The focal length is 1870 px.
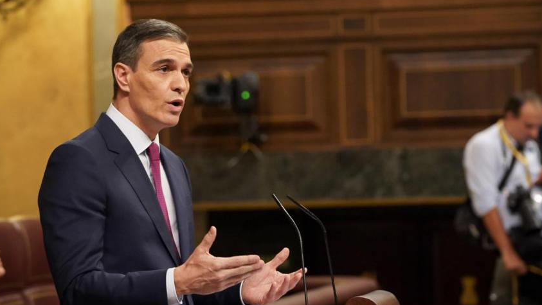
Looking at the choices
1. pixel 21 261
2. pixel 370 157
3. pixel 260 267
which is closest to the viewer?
pixel 260 267

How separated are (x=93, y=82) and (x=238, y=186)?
54.9 inches

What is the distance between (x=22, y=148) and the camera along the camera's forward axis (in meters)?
12.5

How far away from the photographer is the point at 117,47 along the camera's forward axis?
3734 mm

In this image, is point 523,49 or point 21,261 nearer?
point 21,261

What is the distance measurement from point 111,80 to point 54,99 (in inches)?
22.3

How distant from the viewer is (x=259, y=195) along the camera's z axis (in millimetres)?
11659

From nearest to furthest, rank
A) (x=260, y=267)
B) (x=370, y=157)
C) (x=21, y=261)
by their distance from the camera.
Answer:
(x=260, y=267) → (x=21, y=261) → (x=370, y=157)

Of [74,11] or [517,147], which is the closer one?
[517,147]

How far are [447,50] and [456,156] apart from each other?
2.33 feet

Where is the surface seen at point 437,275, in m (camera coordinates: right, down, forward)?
(1.10, 0.81, 12.32)

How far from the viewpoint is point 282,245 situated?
12300 mm

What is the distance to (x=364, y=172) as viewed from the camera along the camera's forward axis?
11.6 meters

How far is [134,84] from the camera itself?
368 centimetres

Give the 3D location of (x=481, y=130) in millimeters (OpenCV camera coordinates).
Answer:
(1315, -134, 11647)

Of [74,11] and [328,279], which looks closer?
[328,279]

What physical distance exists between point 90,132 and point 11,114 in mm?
8939

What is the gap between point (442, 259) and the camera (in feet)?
40.4

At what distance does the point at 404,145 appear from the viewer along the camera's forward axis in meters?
11.6

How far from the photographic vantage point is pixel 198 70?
1190cm

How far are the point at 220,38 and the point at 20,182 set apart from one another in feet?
5.65

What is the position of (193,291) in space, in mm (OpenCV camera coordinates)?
(-135, 241, 3243)

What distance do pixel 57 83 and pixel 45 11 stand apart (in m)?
0.49
